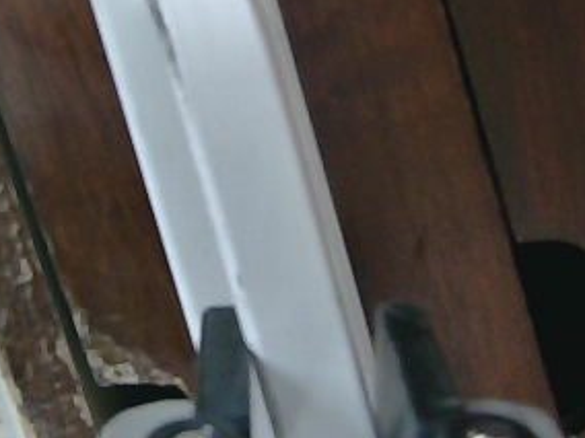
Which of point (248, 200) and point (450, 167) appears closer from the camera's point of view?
point (248, 200)

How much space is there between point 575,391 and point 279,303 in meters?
0.077

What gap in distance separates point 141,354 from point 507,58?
0.084 meters

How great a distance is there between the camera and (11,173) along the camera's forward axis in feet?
0.534

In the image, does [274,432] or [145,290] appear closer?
[274,432]

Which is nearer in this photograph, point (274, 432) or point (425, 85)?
point (274, 432)

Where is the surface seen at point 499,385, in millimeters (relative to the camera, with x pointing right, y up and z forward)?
(38, -31, 185)

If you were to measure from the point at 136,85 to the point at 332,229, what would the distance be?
3.9 cm

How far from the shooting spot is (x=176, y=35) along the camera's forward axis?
0.134 metres

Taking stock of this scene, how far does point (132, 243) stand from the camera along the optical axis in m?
0.167

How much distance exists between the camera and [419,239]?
6.98 inches

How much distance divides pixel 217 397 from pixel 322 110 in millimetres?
63

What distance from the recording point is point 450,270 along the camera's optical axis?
17.9 cm

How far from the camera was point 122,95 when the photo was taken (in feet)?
0.518

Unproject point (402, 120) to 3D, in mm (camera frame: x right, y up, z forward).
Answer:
(20, 18, 172)

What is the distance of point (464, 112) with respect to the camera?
174 millimetres

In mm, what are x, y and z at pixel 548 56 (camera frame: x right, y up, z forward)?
(46, 30, 175)

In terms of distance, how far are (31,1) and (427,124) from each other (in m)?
0.072

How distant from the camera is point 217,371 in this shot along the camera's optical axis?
0.432 ft

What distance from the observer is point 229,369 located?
0.434ft
